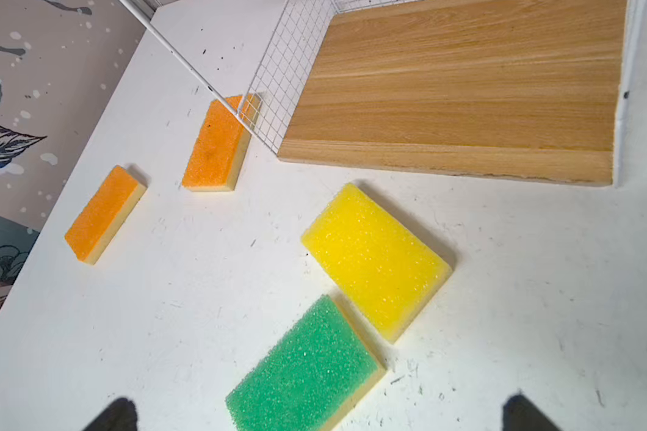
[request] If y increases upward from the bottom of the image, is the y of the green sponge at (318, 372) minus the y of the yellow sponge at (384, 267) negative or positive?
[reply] Negative
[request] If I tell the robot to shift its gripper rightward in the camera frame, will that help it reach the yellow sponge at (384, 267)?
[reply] Yes
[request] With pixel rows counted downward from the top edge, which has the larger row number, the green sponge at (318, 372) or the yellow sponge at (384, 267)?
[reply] The green sponge
